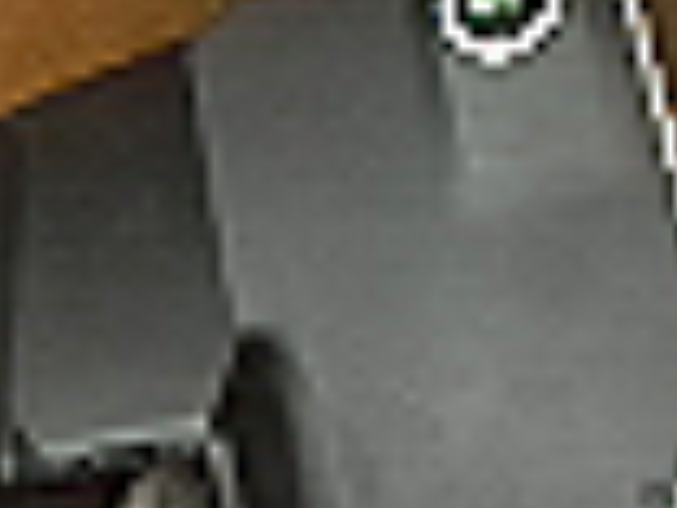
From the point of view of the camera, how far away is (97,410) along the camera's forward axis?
673mm

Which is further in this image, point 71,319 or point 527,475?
point 71,319

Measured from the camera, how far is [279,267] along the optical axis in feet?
1.992

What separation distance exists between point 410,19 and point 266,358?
0.602ft

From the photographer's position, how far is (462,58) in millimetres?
578

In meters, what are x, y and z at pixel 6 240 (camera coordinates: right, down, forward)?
(-0.212, -0.008, 0.733)

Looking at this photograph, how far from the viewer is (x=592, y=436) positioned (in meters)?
0.537

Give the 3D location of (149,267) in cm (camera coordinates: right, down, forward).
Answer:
(-11.0, 0.8, 67.9)

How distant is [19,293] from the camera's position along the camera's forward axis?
719 mm

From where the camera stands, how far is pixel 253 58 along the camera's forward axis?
2.063 feet

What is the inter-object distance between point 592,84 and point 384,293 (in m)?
0.134

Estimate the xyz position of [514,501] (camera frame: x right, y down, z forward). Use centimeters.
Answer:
(7.5, 11.0, 54.7)

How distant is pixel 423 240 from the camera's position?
0.578 meters

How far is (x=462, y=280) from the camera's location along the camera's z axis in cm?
56.8

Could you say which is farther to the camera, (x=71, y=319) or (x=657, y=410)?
(x=71, y=319)

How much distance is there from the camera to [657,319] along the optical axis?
0.532m

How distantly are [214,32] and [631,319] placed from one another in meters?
0.262

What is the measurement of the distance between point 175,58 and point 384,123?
16.9 cm

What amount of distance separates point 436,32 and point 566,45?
2.49 inches

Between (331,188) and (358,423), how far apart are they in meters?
0.117
